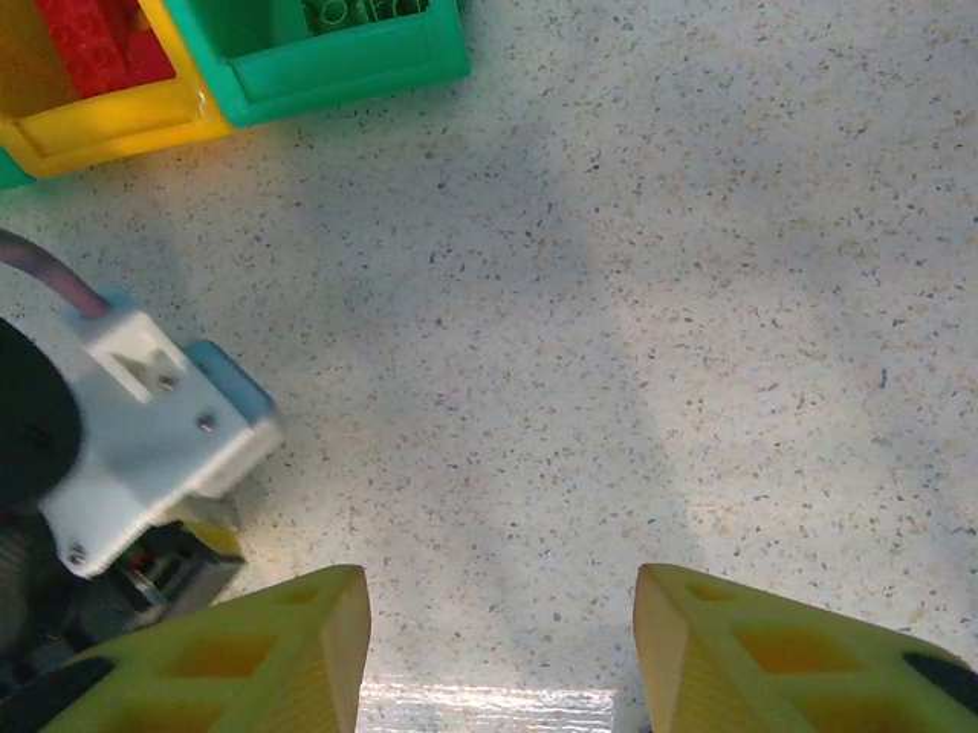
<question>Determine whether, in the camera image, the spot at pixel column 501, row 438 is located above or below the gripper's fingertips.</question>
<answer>above</answer>
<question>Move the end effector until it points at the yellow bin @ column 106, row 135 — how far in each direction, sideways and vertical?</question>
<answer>left by 19.4 centimetres and up by 4.8 centimetres</answer>
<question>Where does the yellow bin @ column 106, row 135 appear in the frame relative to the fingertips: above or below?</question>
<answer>above</answer>
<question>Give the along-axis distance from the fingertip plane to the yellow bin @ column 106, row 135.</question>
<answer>24.8 centimetres</answer>
